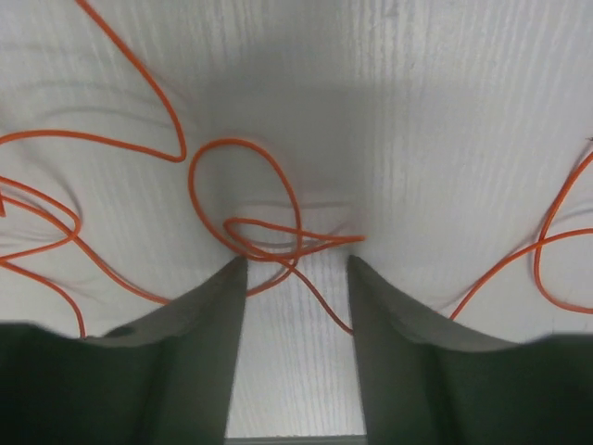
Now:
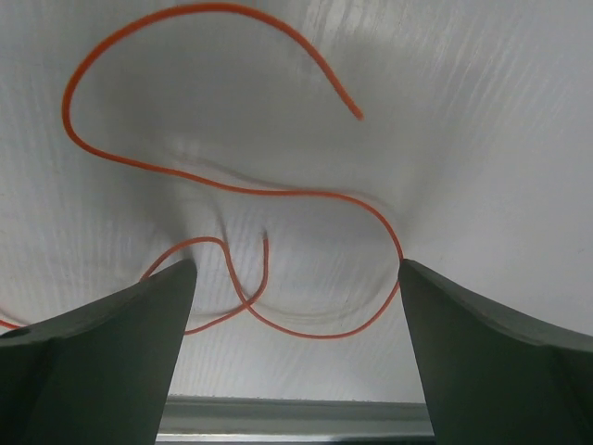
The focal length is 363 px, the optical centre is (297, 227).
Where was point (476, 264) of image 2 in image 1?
[293, 296]
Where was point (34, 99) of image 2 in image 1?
out of view
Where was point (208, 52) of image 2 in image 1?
out of view
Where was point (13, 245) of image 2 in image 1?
out of view
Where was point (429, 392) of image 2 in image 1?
on the gripper
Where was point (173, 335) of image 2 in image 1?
on the gripper
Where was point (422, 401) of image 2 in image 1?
[356, 440]
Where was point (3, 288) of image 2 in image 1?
out of view
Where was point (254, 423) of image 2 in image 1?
out of view
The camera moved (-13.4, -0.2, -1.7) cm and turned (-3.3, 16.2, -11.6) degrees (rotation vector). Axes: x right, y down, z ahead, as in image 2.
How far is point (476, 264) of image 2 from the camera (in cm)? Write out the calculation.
In image 1: (293, 296)
Lens distortion: small
With the camera's turn undone = (293, 296) rotated by (3.3, -16.2, 11.6) degrees = (176, 264)
Shift in x = 176 - 476 = -300 px
Pixels from centre = 176 - 297 = -121 px
Depth = (focal length * move right - pixels from centre * move ahead) / shift = (363 * (-13.4) - (-121) * (-1.7)) / (-300) = (-4864.2 - 205.7) / (-300) = -5069.9 / (-300) = 16.9 cm
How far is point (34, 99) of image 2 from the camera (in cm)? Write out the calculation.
In image 1: out of view, so can't triangulate
Depth: about 10.7 cm
